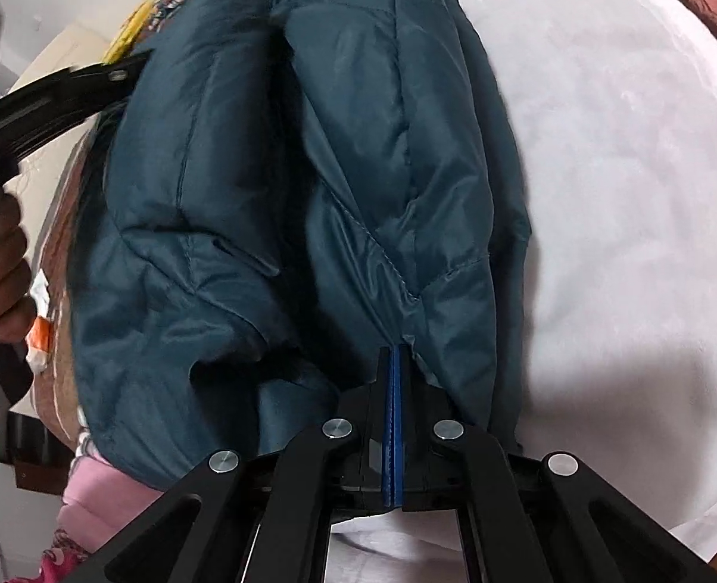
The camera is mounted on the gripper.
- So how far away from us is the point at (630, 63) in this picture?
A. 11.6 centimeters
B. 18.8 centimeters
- A.
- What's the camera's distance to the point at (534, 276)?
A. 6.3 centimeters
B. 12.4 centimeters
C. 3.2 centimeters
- B.
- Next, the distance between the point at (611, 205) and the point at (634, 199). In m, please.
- 0.011 meters
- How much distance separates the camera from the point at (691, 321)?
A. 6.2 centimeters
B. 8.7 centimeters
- B.
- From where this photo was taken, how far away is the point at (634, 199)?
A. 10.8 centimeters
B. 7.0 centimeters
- A.
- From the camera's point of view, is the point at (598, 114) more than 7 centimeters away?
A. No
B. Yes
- B.
